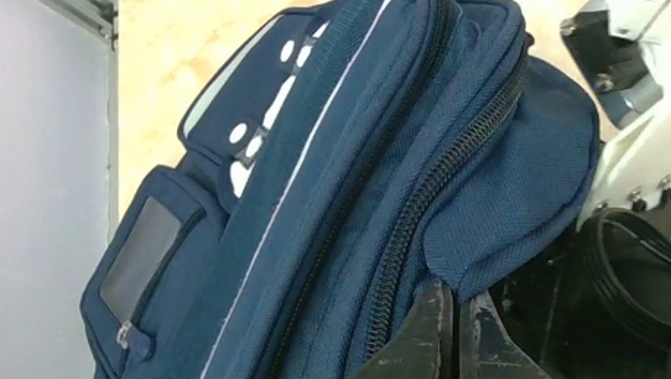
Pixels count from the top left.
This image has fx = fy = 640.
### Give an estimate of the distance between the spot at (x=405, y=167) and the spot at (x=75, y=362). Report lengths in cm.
It comes to 50.1 cm.

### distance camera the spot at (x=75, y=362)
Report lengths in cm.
It's 59.5 cm away.

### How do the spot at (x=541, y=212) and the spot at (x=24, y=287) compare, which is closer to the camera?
The nearer one is the spot at (x=541, y=212).

